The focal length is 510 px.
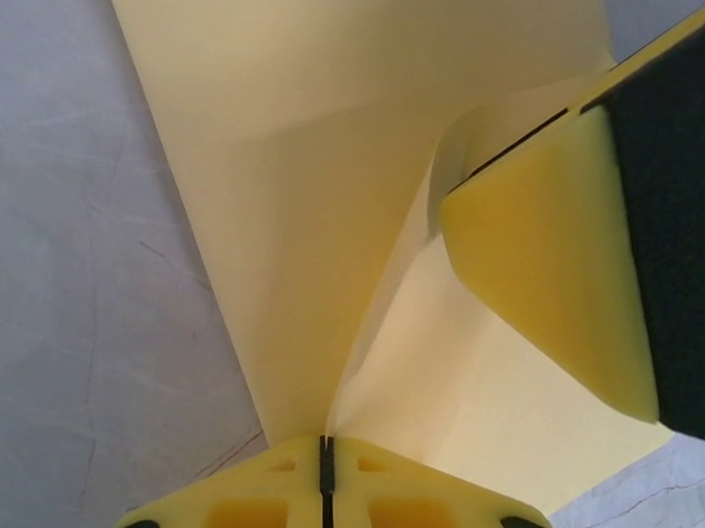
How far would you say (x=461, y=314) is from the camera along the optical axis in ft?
0.334

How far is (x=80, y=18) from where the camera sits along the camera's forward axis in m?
0.072

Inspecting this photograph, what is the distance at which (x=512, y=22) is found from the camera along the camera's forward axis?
10.0cm

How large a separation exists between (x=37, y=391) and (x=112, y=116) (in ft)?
0.143

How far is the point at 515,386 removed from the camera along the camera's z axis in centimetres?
11.0

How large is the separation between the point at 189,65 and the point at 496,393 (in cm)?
8.5

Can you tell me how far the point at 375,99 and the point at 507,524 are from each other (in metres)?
0.069

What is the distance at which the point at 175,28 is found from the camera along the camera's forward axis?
3.04 inches

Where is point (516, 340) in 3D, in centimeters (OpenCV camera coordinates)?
(3.4, 1.6, 10.8)

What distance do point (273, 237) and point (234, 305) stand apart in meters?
0.013

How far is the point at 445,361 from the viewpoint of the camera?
4.00 inches

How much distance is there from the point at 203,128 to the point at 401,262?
0.042 meters

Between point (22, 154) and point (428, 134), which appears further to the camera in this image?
point (428, 134)

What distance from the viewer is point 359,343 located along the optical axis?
9.4 centimetres

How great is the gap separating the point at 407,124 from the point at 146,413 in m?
0.068

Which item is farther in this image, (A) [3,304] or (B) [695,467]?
(B) [695,467]

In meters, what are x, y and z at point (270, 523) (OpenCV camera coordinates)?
(-0.011, 0.035, 0.068)

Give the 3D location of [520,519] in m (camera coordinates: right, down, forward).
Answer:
(0.020, 0.031, 0.062)

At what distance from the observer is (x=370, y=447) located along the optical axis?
0.271 ft

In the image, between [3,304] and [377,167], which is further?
[377,167]

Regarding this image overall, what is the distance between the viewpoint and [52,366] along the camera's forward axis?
0.075 m

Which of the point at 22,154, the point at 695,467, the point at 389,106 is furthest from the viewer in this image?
the point at 695,467

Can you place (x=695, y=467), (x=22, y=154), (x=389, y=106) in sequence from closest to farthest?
(x=22, y=154), (x=389, y=106), (x=695, y=467)
